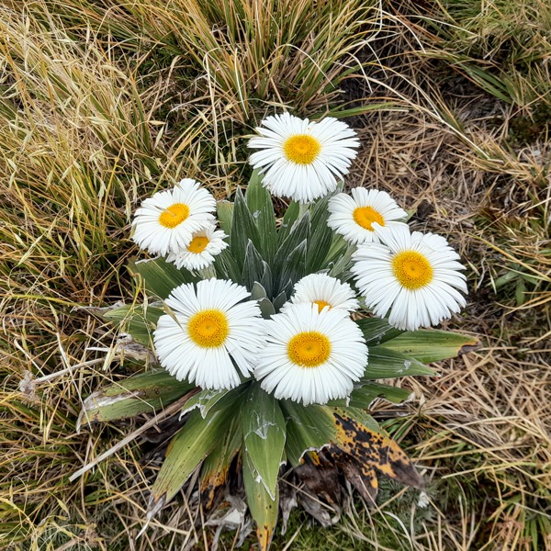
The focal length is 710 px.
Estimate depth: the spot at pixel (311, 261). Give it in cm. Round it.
52 centimetres or so.
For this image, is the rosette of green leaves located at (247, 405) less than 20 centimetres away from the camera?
no
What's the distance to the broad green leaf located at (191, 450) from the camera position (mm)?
Approximately 479 millimetres.
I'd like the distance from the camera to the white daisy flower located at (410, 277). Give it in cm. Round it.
I'd estimate 43 centimetres.
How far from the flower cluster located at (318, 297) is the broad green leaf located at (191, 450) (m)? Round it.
It's about 0.14 metres.
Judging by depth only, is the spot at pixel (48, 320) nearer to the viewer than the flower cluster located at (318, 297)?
no
